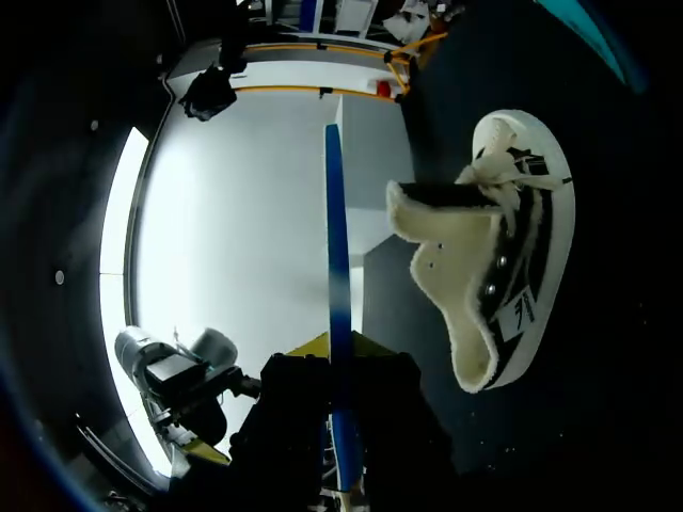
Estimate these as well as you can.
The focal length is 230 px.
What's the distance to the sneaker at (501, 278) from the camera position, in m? around 0.114m
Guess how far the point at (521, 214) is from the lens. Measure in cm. around 11.0cm
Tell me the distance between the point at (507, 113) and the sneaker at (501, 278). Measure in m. around 0.134m
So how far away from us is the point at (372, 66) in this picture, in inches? around 61.0in
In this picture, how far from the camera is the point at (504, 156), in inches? around 4.4in
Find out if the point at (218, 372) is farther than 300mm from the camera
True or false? false
